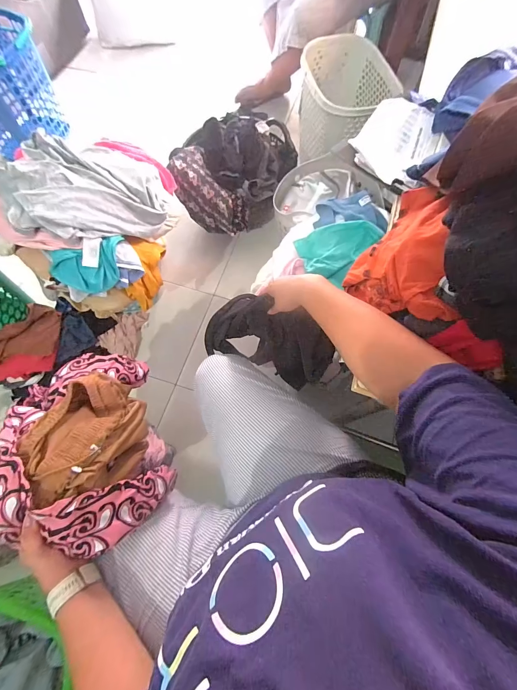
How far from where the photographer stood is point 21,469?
424 mm

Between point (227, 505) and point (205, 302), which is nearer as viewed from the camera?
point (227, 505)

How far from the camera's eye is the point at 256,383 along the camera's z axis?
1.928 feet

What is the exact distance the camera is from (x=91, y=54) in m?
1.766

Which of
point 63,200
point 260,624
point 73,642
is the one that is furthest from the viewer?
point 63,200

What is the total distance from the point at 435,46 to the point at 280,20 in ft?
3.054

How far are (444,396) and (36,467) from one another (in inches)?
21.06

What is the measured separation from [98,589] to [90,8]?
2.676 metres

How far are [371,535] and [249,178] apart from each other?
3.611ft

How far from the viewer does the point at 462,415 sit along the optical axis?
0.895 ft

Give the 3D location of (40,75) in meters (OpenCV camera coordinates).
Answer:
(-0.966, -1.192, 1.334)

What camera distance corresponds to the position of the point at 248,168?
41.01 inches

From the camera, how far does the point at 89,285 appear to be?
0.725 meters

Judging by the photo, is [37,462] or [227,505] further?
[227,505]

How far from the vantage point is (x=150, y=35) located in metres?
1.886

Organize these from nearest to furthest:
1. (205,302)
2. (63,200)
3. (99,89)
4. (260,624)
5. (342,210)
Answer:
1. (260,624)
2. (63,200)
3. (342,210)
4. (205,302)
5. (99,89)

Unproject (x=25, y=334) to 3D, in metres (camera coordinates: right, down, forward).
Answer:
(-0.744, -0.035, 0.959)

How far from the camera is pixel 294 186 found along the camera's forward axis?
111.3cm

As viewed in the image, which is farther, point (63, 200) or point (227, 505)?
point (63, 200)

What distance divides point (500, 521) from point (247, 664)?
0.655 feet

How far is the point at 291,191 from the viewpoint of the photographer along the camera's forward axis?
111.2cm

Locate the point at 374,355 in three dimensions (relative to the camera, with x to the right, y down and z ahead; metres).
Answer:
(0.143, 0.012, 0.371)

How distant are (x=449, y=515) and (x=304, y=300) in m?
0.327
